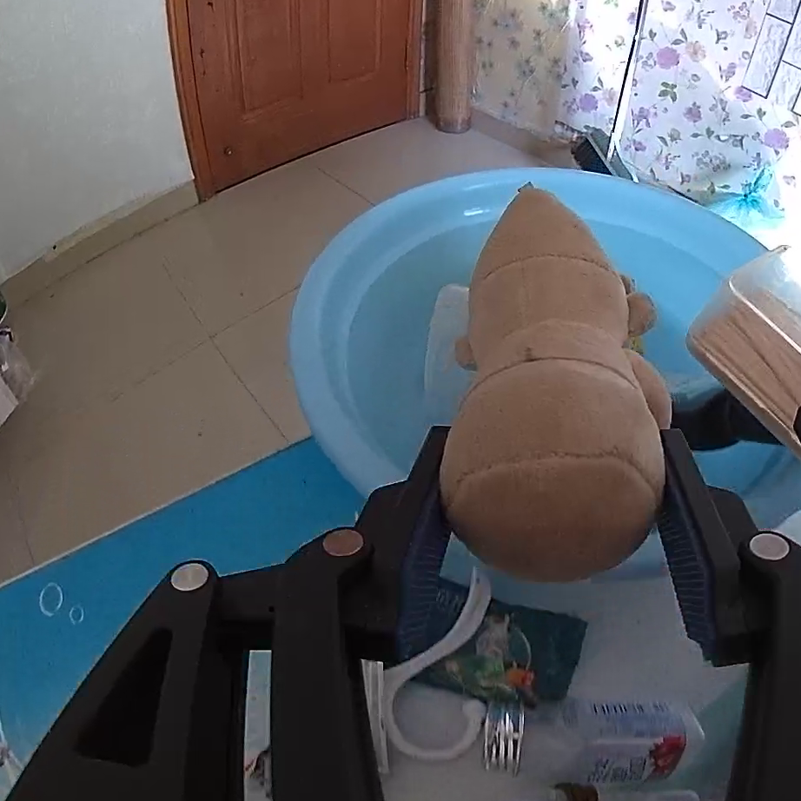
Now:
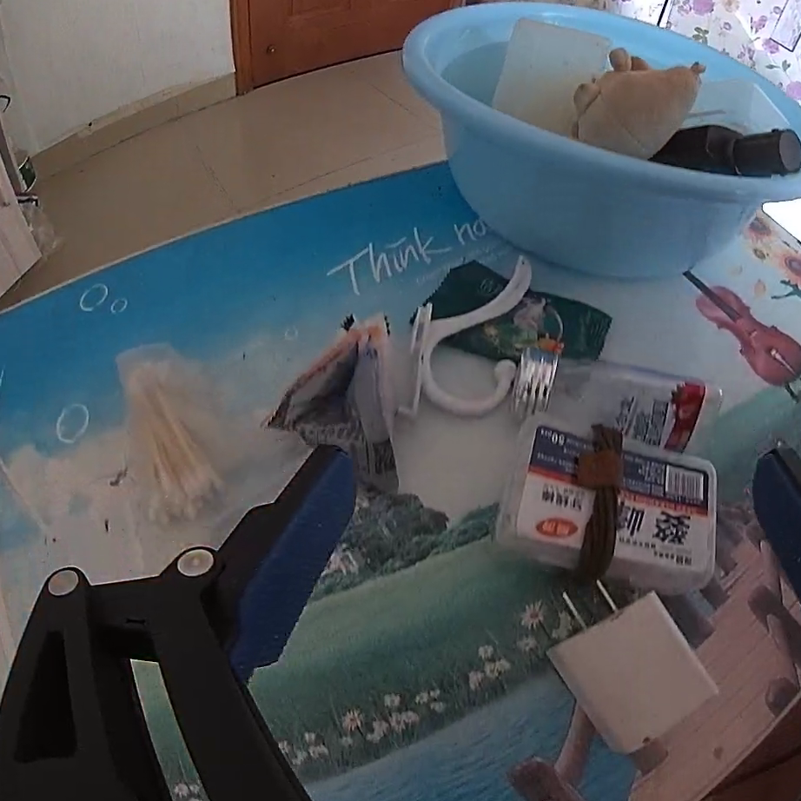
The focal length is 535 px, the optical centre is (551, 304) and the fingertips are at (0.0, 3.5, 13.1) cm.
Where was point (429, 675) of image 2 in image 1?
out of view
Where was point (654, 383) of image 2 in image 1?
[630, 740]
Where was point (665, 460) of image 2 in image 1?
out of view
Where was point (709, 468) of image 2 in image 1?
[691, 798]
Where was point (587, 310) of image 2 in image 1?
[557, 622]
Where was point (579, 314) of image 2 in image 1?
[547, 631]
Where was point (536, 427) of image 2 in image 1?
out of view
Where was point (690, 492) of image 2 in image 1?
out of view
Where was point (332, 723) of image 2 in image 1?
out of view
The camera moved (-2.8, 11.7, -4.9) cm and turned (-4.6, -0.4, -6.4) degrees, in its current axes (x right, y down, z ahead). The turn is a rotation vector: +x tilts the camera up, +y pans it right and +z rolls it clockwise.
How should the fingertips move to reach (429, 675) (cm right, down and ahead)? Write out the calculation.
Match in image 1: out of view, so can't triangulate
Depth ~ 14.3 cm
Right of the camera ~ -4.1 cm
Down from the camera ~ 12.4 cm
Offset = (right, down, depth) - fingertips = (-4.1, 12.4, 14.3) - (0.0, 3.5, 13.1) = (-4.1, 8.9, 1.2) cm
Between the fingers? no
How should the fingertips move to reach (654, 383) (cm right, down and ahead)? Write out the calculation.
Match in image 1: (630, 740)
Lens distortion: too large to triangulate
Depth ~ 20.1 cm
Right of the camera = (x - centre x) * depth / focal length = (654 - 551) * 20.1 / 535 = 3.9 cm
Down from the camera = (y - centre y) * depth / focal length = (383 - 304) * 20.1 / 535 = 3.0 cm
Offset = (right, down, depth) - fingertips = (3.9, 3.0, 20.1) - (0.0, 3.5, 13.1) = (3.9, -0.5, 7.0) cm
Between the fingers? no
